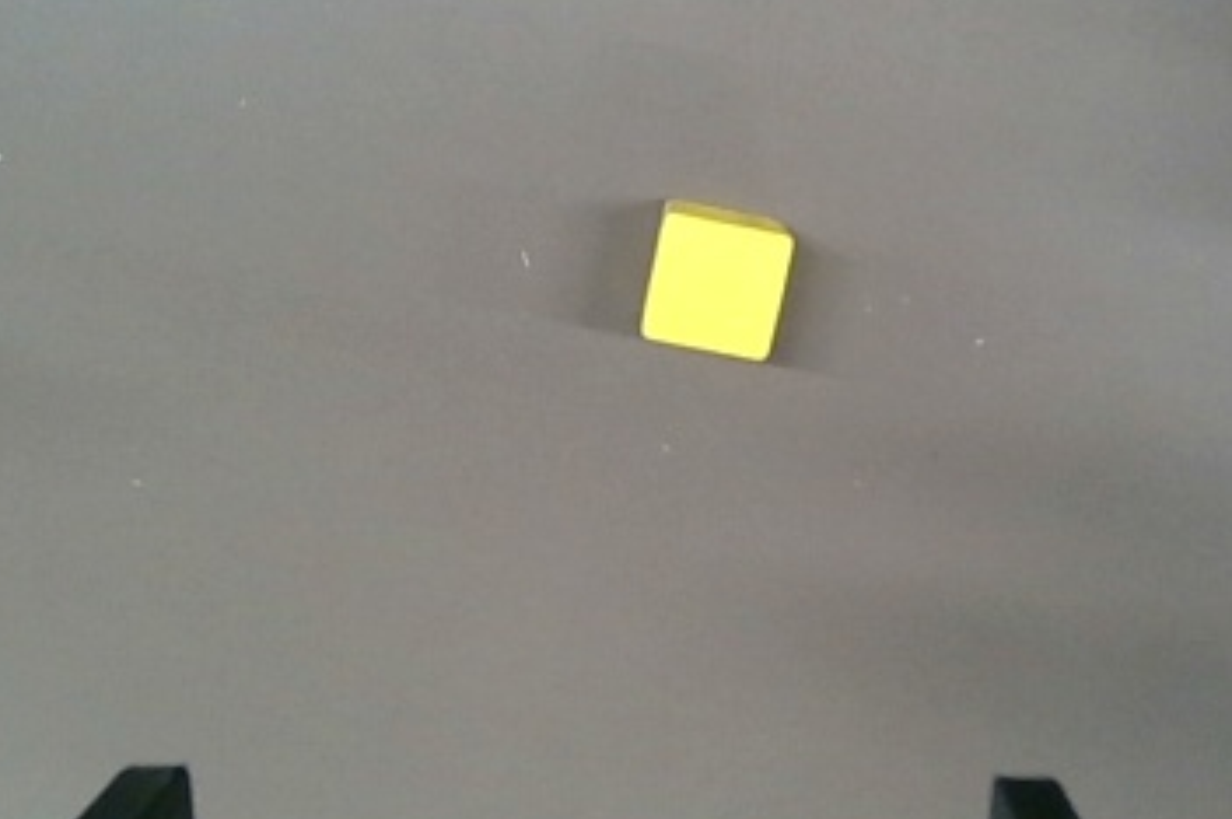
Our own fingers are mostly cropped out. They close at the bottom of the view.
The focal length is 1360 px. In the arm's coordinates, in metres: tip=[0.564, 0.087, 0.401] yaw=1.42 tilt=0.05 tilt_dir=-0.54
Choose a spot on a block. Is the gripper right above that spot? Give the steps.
Block: pixel (719, 278)
Spot straight below the gripper: (673, 327)
Error right in the image ~ 0.018 m
Error up in the image ~ 0.018 m
Image right, in the arm's axes = (cos(yaw), sin(yaw)) = (cos(1.42), sin(1.42)) = (0.150, 0.989)
Image up, in the arm's axes = (-sin(yaw), cos(yaw)) = (-0.989, 0.150)
Move = error right * image right + error up * image up = 0.018 * (0.150, 0.989) + 0.018 * (-0.989, 0.150) = (-0.015, 0.021) m
Goal = tip + move = (0.564, 0.087) + (-0.015, 0.021) = (0.549, 0.108) m
Distance to move = sqrt((-0.015)**2 + 0.021**2) = 0.026 m
Lined up (within 0.02 m)? 0.026 >= 0.02, so no
